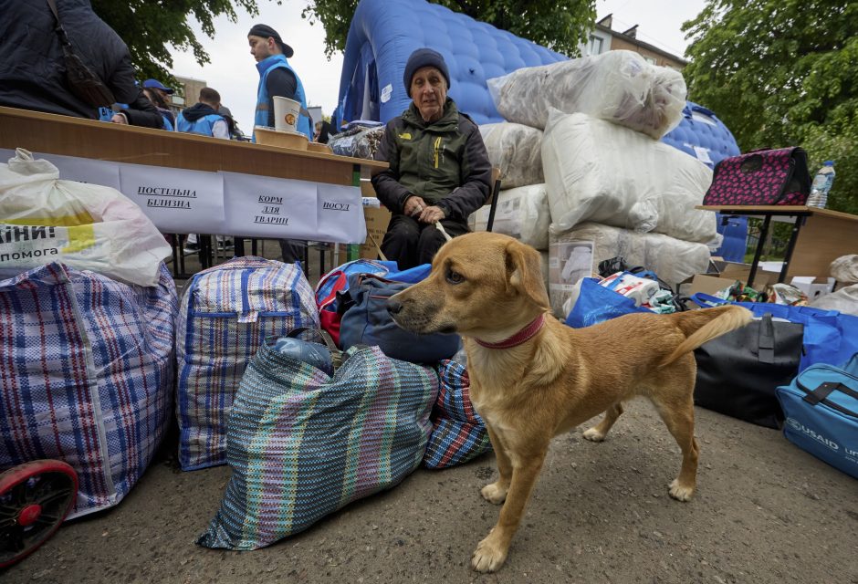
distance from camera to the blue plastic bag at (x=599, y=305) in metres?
approx. 1.72 m
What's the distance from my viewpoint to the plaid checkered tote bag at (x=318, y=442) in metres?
approx. 0.91 m
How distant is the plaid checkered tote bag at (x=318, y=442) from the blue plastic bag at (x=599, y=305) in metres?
approx. 1.27 m
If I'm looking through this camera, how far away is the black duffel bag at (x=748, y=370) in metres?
approx. 1.40 m
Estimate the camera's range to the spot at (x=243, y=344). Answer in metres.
approx. 1.04 m
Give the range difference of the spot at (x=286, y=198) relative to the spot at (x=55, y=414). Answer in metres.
approx. 0.62 m
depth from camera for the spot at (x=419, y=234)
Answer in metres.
approx. 1.68 m
